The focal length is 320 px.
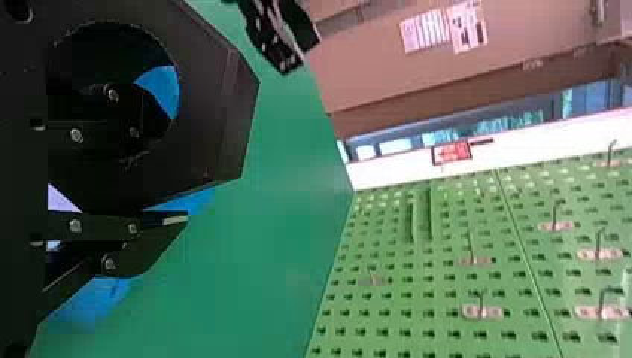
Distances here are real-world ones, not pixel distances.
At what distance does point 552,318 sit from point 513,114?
9.230 feet

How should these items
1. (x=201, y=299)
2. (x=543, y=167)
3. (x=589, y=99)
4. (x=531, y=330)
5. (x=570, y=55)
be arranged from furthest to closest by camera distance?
(x=589, y=99) → (x=570, y=55) → (x=543, y=167) → (x=531, y=330) → (x=201, y=299)

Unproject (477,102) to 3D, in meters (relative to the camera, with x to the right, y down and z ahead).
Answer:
(1.183, -0.589, 2.364)

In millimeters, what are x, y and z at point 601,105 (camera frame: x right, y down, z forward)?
(2403, -650, 2694)

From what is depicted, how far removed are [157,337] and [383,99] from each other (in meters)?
2.43

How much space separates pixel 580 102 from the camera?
2728mm

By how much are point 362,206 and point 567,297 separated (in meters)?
0.65

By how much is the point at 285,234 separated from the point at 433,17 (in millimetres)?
2136

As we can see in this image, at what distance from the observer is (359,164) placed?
5.474 feet

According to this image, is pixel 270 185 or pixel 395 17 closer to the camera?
pixel 270 185

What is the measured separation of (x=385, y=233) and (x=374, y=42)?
6.098 feet

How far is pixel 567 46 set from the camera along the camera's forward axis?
6.740 ft

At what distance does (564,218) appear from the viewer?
31.93 inches

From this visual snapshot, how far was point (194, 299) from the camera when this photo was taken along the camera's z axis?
1.566ft

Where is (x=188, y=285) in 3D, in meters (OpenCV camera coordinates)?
(-0.190, 0.153, 0.472)

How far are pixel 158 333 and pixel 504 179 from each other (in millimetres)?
1035

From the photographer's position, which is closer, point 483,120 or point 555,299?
point 555,299

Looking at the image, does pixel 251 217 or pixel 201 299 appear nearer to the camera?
pixel 201 299

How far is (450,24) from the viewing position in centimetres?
220.7

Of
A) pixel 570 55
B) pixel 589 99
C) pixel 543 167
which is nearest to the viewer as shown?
pixel 543 167

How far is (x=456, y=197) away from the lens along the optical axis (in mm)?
1037

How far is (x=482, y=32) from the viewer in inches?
85.25

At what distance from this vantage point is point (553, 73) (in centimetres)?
214.4
